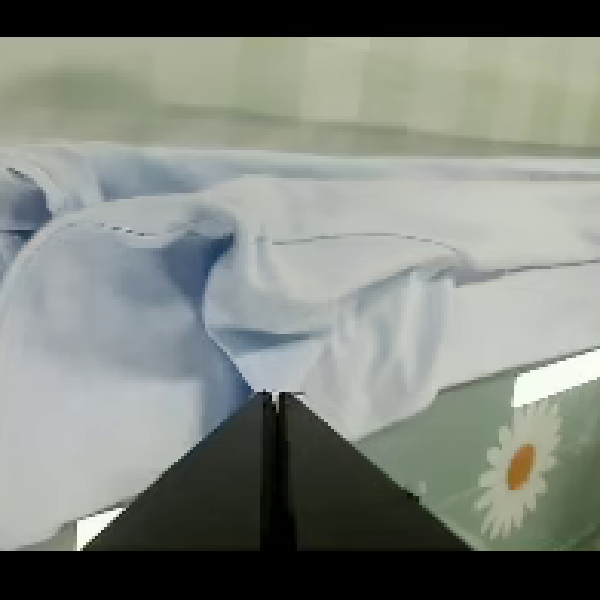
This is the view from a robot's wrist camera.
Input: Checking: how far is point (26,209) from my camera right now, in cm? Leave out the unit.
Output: 26.1
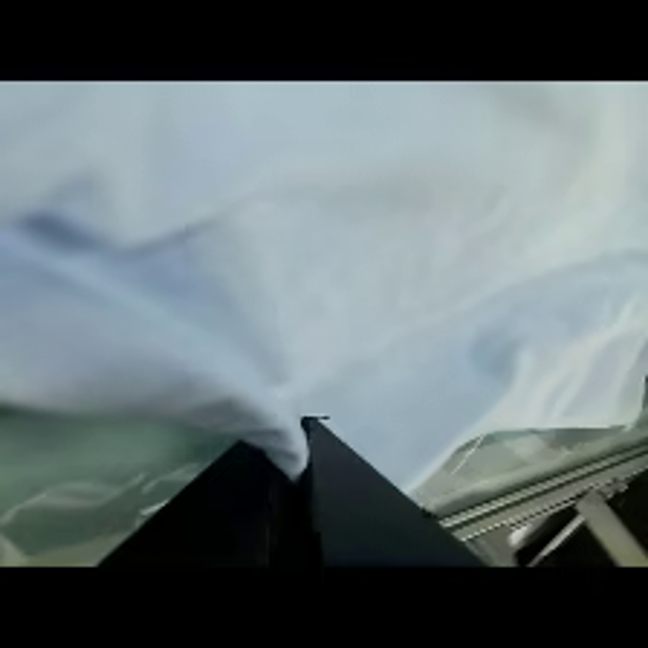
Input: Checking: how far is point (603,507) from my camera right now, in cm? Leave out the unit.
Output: 48.7
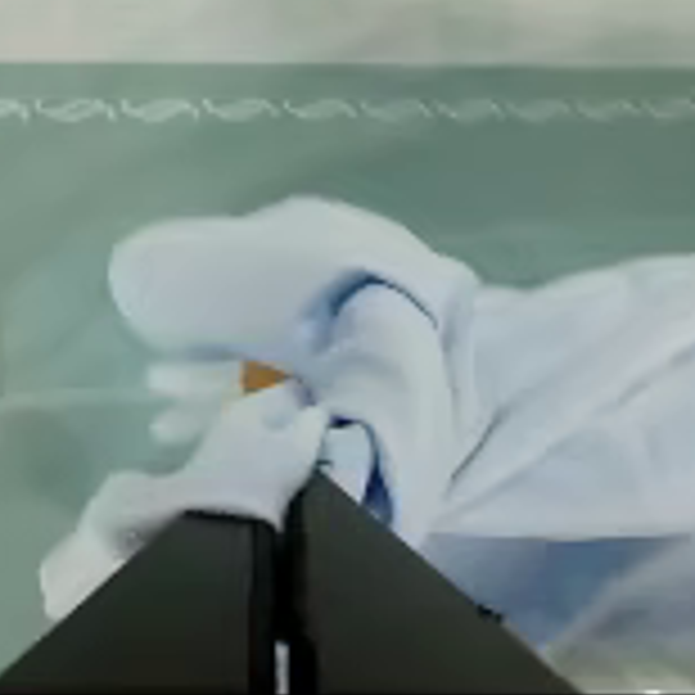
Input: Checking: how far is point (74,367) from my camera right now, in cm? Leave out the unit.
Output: 44.2
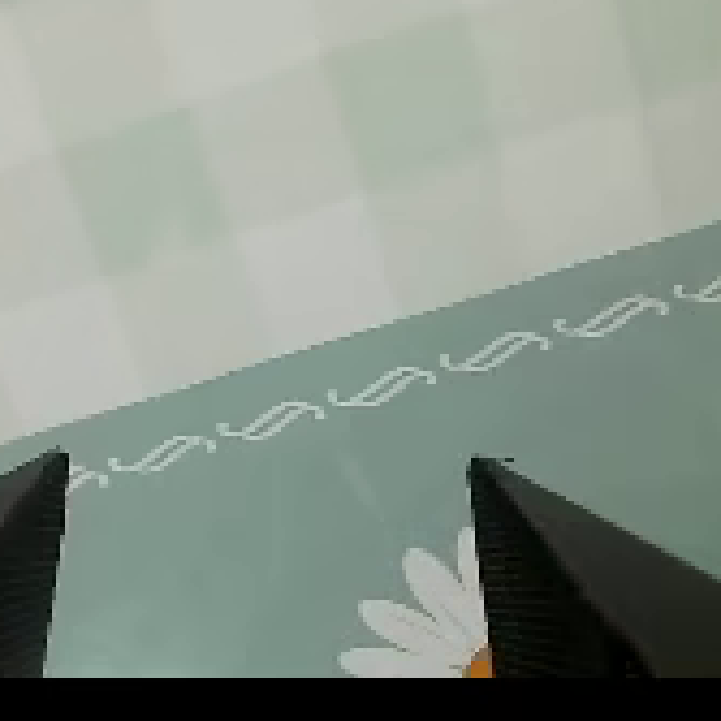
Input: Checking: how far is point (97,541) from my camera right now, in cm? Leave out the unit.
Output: 32.2
